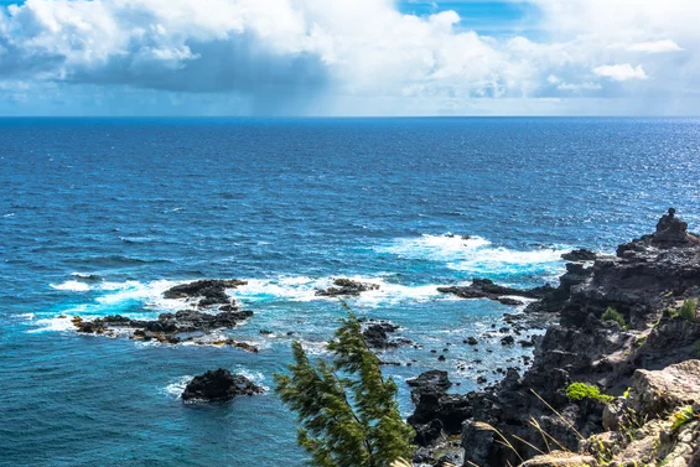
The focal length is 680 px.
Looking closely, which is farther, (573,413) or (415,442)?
(415,442)

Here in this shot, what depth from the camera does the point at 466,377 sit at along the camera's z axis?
75.6 metres

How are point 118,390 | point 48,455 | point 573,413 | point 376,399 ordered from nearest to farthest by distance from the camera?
point 376,399
point 573,413
point 48,455
point 118,390

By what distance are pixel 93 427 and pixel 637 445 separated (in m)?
57.1

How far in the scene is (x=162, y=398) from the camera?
7040 centimetres

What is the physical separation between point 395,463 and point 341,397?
21.7m

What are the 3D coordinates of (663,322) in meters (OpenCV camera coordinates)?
(23.11, 6.58, 50.34)

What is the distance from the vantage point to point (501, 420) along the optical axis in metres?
51.6

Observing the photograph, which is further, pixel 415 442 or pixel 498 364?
pixel 498 364

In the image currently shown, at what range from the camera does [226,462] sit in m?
59.5

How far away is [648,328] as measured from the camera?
60175 mm

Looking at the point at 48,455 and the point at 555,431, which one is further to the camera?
the point at 48,455

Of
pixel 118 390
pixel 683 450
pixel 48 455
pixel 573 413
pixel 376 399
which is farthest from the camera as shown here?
pixel 118 390

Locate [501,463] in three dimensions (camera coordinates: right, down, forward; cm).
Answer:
(1080, 1646, 4875)

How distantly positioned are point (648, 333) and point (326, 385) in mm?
29781

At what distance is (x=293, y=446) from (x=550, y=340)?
81.8 feet

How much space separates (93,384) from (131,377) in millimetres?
4038

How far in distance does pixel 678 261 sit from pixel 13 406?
7277cm

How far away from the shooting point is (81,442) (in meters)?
61.8

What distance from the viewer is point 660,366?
46.9 meters

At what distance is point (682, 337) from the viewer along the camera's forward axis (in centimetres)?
4778

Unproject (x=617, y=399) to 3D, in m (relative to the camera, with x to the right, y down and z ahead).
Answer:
(12.27, 7.61, 31.31)

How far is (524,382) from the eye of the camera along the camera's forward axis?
51310mm
